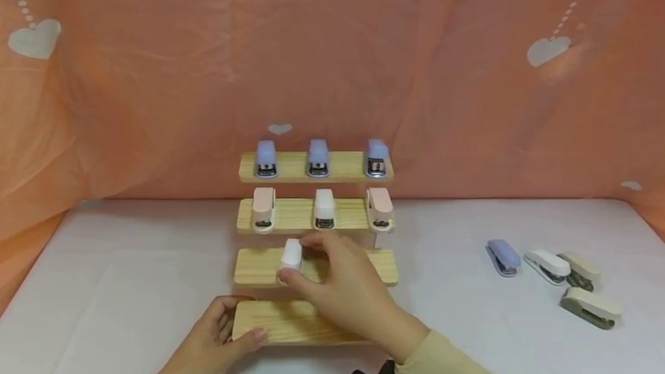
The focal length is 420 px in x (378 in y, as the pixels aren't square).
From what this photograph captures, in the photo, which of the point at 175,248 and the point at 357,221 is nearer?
the point at 357,221

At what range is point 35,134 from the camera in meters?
0.488

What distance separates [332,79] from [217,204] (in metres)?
0.371

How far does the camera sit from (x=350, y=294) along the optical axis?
1.482ft

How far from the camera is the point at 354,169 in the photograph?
1.820 feet

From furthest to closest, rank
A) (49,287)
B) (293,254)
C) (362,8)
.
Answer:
(49,287) → (293,254) → (362,8)

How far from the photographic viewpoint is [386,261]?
55.3 cm

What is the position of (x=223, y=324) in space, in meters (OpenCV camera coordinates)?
(-0.138, 0.189, 0.550)

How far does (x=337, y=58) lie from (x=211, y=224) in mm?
398

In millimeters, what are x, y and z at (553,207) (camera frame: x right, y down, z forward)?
(386, 38, 766)

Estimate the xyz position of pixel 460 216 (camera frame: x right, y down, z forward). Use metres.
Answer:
(0.215, 0.052, 0.732)

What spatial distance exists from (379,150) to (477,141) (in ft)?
0.606

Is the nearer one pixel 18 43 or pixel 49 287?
pixel 18 43

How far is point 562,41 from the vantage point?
0.500m

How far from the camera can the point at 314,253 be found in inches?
21.75

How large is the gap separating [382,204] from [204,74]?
26.8 cm

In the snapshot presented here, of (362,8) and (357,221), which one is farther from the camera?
(357,221)

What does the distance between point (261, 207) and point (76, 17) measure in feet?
1.013

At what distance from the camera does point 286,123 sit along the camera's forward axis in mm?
541

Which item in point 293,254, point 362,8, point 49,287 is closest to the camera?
point 362,8

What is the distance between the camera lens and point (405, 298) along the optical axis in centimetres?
62.3

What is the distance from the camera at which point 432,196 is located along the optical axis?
729 millimetres

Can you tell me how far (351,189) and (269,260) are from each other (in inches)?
5.69
